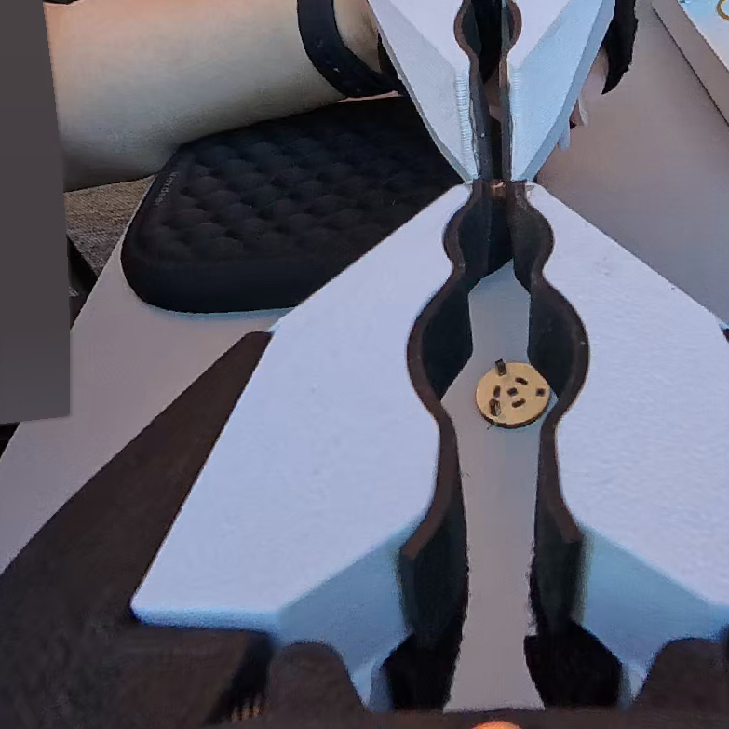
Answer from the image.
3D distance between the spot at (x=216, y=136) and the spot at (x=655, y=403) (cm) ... 34
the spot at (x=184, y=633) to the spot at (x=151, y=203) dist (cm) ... 32
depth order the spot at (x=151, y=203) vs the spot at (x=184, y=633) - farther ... spot at (x=151, y=203)
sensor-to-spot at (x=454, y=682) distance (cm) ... 22
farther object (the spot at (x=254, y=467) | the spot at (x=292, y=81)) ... spot at (x=292, y=81)
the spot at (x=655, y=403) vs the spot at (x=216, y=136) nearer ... spot at (x=655, y=403)
